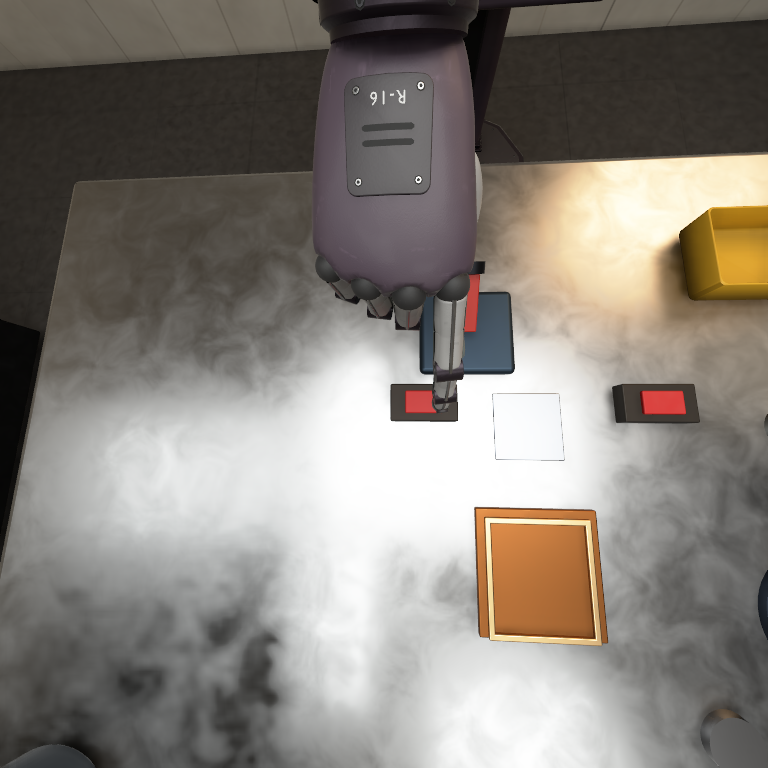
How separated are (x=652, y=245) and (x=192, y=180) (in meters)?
0.727

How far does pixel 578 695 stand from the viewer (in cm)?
39.0

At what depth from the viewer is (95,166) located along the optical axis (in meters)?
1.649

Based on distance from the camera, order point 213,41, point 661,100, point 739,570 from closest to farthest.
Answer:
point 739,570 < point 661,100 < point 213,41

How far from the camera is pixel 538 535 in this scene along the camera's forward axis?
1.355ft

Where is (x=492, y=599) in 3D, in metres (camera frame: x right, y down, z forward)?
(0.131, 0.261, 0.399)

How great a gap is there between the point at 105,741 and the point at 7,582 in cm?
24.8

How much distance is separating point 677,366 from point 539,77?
1.859 meters

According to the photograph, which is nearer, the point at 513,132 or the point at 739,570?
the point at 739,570

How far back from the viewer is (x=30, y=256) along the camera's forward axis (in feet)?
5.191

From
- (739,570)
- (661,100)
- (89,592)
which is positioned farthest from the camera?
(661,100)

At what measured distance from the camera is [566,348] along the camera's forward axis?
461 mm

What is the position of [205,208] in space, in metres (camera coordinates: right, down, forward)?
(-0.292, -0.287, 0.538)

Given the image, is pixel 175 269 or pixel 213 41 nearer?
pixel 175 269

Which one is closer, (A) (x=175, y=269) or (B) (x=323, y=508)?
(B) (x=323, y=508)

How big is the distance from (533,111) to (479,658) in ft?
6.752

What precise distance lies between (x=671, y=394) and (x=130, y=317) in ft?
2.534

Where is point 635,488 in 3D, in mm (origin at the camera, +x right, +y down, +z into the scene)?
(324, 135, 424)

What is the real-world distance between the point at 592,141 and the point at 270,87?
1.581 m

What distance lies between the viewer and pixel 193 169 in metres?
1.608

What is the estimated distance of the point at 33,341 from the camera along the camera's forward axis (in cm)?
145.0

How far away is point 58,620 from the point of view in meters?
0.442

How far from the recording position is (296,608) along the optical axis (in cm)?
42.6
